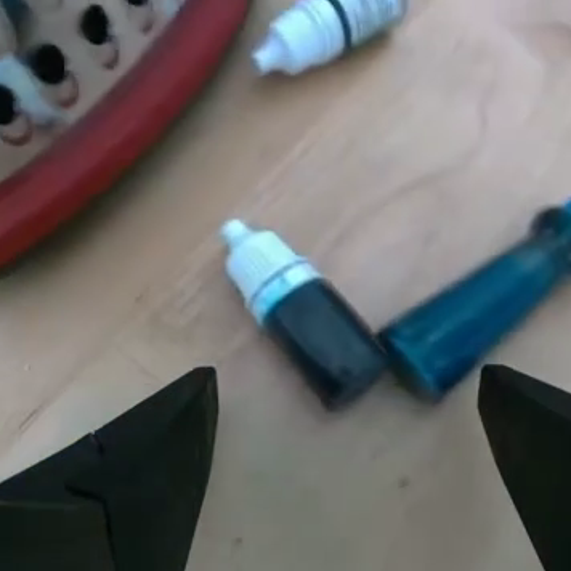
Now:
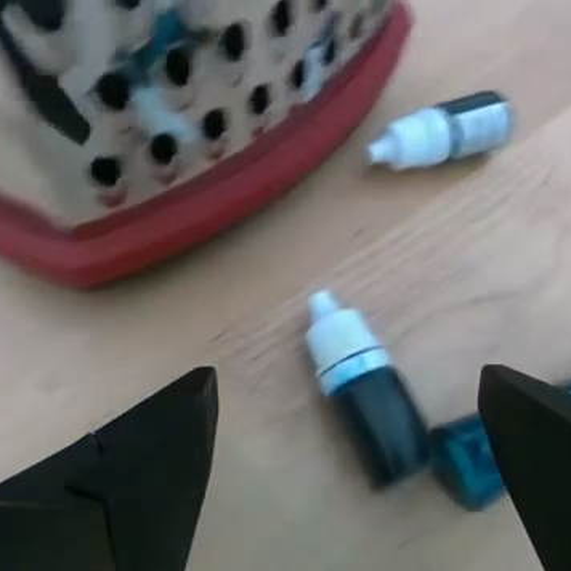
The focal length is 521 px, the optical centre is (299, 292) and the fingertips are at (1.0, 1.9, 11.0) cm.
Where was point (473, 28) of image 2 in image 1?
out of view
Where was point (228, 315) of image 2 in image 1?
[149, 270]
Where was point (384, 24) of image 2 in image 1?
out of view
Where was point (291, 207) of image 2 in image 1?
[189, 137]
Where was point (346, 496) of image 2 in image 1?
[305, 421]
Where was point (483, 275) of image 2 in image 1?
[408, 160]
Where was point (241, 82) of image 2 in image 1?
[61, 8]
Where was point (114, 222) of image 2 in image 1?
out of view
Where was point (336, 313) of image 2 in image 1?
[250, 238]
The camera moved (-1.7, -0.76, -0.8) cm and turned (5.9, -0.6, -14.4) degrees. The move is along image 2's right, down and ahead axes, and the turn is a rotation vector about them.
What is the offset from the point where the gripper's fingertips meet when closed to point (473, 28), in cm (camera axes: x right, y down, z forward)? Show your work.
Same point in image 1: out of view, so can't triangulate
Estimated depth ≈ 20.7 cm
Right of the camera = (x - centre x) * depth / focal length = (473 - 299) * 20.7 / 521 = 6.9 cm
Down from the camera = (y - centre y) * depth / focal length = (28 - 292) * 20.7 / 521 = -10.5 cm
Offset = (right, down, depth) - fingertips = (6.9, -10.5, 20.7) - (1.0, 1.9, 11.0) = (5.9, -12.4, 9.7) cm
Is that point where the fingertips would close? no
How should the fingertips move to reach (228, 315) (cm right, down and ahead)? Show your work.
Same point in image 1: (149, 270)
Lens distortion: small
Without the rotation = (149, 270) rotated by (-5.9, 0.6, 14.4) degrees = (159, 287)
Disparity in x = 159 - 228 = -69 px
Pixels from centre = 159 - 299 = -140 px
Depth = (focal length * move right - pixels from centre * move ahead) / disparity = (521 * (-1.7) - (-140) * (-0.8)) / (-69) = (-885.7 - 112) / (-69) = -997.7 / (-69) = 14.5 cm
Right of the camera = (x - centre x) * depth / focal length = (228 - 299) * 14.5 / 521 = -2.0 cm
Down from the camera = (y - centre y) * depth / focal length = (315 - 292) * 14.5 / 521 = 0.6 cm
Offset = (right, down, depth) - fingertips = (-2.0, 0.6, 14.5) - (1.0, 1.9, 11.0) = (-3.0, -1.3, 3.5) cm
Is that point where the fingertips would close? no
